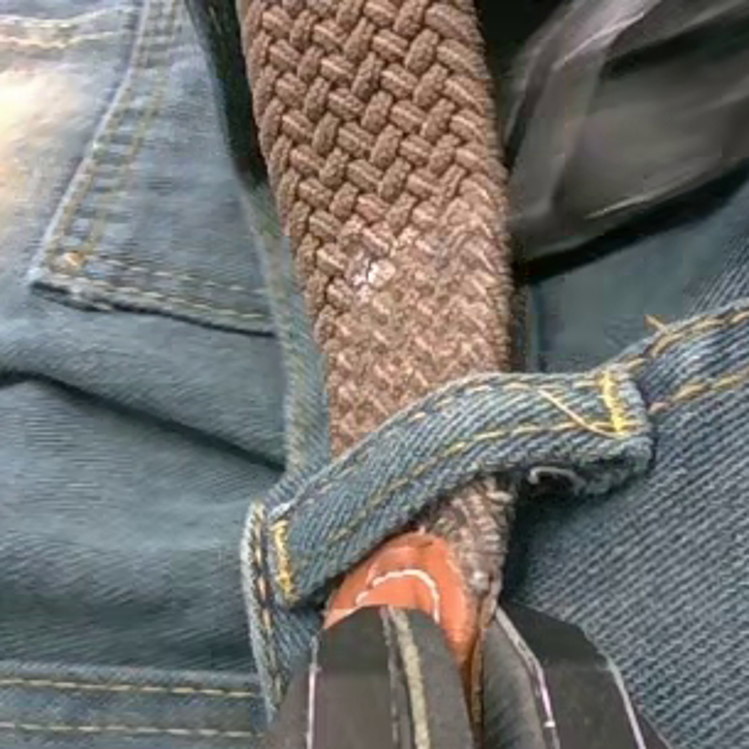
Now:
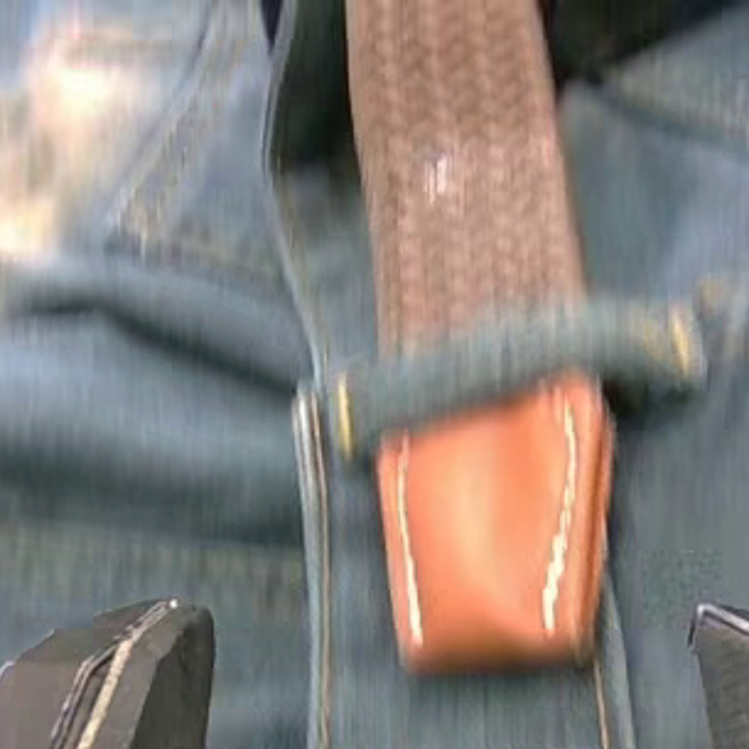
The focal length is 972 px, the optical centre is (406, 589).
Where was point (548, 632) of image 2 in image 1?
moved
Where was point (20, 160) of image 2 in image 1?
out of view
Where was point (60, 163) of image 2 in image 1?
out of view
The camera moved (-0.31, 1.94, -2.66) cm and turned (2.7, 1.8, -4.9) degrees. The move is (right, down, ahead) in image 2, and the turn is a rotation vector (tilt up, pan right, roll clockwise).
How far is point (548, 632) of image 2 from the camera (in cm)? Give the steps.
Match in image 1: it moved, so can't triangulate
Depth by eye: about 11.5 cm
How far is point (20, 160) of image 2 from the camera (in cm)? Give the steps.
Match in image 1: out of view, so can't triangulate
Depth by eye: about 20.5 cm
